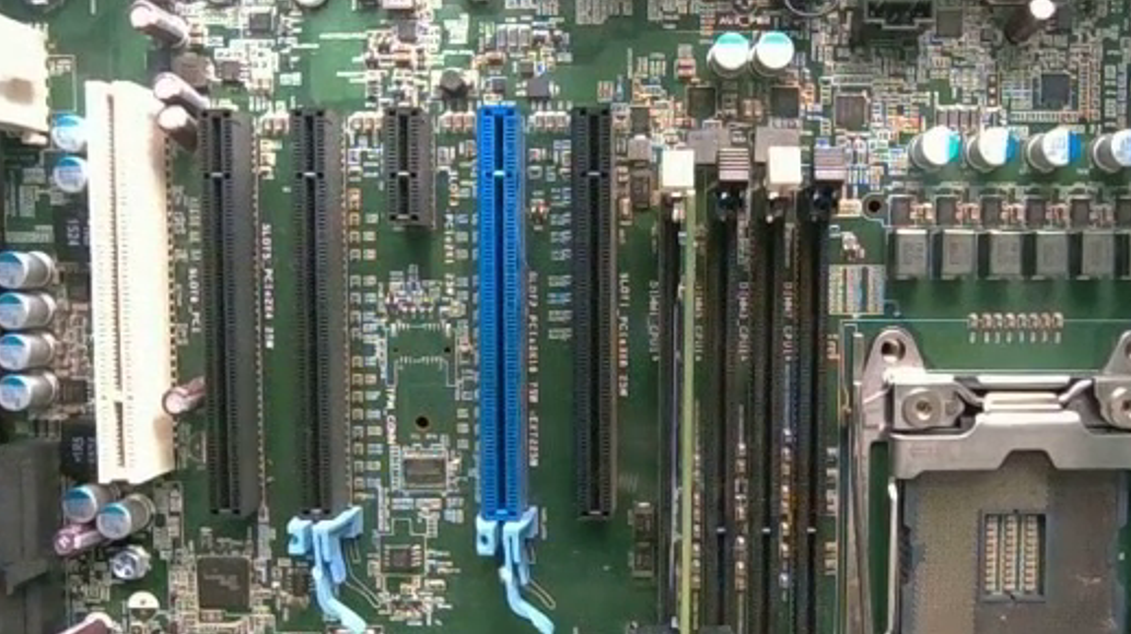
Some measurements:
Judging from the image, the white slot strip near (x=130, y=285) is about 8.7 cm long.
Along the camera's viewing axis, the silver metal processor socket near (x=1013, y=547) is 19.9 cm out.
